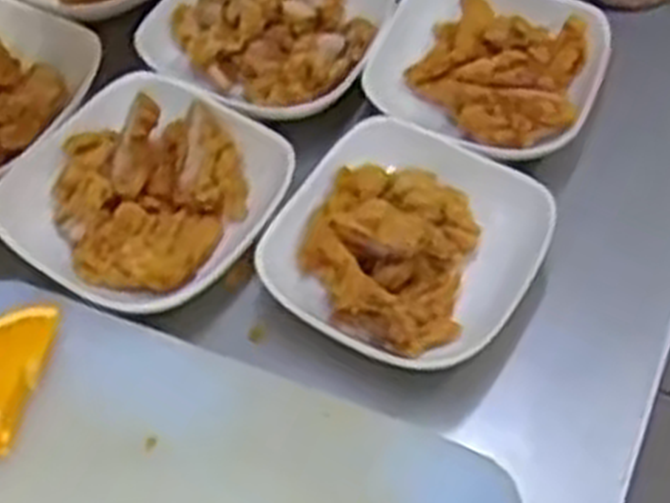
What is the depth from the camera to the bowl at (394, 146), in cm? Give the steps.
Opposite edges: (295, 192), (515, 309)
Physical span across the line of sight: about 14.9 cm
Span in pixels = sqrt((515 - 295)^2 + (309 - 192)^2) = 249 px
Focal length: about 1140 px
Depth = focal length * physical span / span in pixels = 1140 * 14.9 / 249 = 68.2 cm
